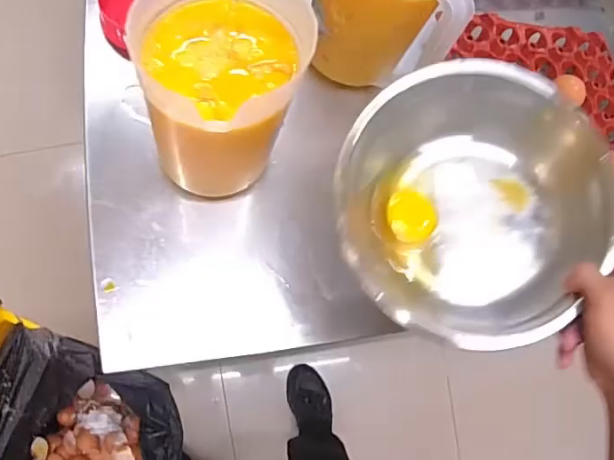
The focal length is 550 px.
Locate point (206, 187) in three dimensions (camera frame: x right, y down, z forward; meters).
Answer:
(-0.100, -0.042, 0.540)

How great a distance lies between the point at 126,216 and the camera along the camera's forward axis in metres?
0.53

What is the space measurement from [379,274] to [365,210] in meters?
0.05

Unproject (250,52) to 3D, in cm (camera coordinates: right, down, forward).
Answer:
(-4.3, -13.9, 41.1)

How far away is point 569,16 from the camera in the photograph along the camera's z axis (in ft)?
2.45

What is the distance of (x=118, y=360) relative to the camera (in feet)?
1.65

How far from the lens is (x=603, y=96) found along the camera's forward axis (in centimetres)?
65.3

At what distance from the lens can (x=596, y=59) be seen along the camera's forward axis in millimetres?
672

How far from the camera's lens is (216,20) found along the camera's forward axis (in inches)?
16.11

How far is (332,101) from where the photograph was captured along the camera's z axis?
619mm

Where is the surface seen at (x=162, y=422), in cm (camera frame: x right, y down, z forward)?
(-22.1, 29.4, 78.1)

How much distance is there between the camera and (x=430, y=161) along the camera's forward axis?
45.8cm

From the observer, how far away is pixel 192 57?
1.312ft
